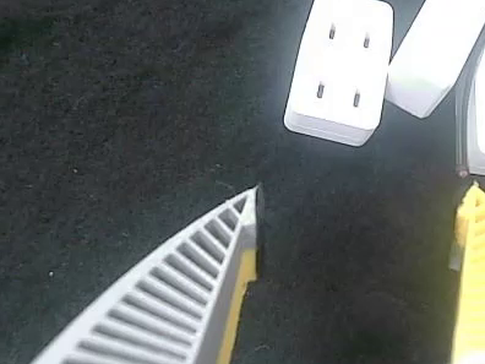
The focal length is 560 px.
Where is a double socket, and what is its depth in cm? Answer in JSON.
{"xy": [336, 64], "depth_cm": 17.8}
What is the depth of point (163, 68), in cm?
19.0
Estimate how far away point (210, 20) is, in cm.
19.8
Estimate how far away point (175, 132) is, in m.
0.184
